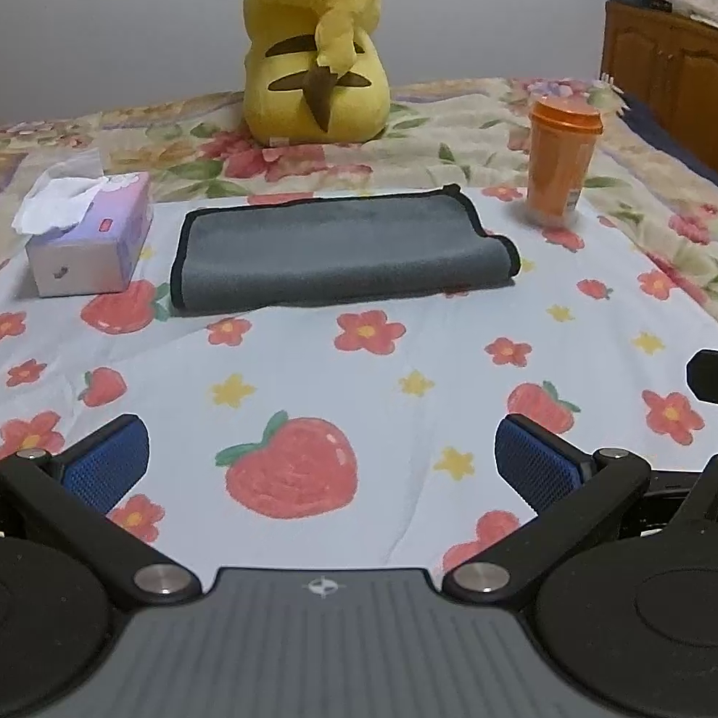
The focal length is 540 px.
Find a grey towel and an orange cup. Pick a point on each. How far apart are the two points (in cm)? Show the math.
Grey towel: pixel (314, 252), depth ≈ 49.5 cm
Orange cup: pixel (564, 125), depth ≈ 49.8 cm
Offset in the image plane ≈ 29.0 cm
Depth offset = 49.8 - 49.5 = 0.3 cm
Total distance = √(offset in the image plane² + depth offset²) = √(29.0² + 0.3²) = 29.0 cm
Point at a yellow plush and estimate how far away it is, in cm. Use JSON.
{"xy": [314, 75], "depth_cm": 74.3}
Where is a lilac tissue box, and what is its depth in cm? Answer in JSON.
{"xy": [93, 255], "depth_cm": 44.4}
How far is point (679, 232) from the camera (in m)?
0.615
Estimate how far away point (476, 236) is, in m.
0.522
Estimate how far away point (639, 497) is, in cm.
8.2
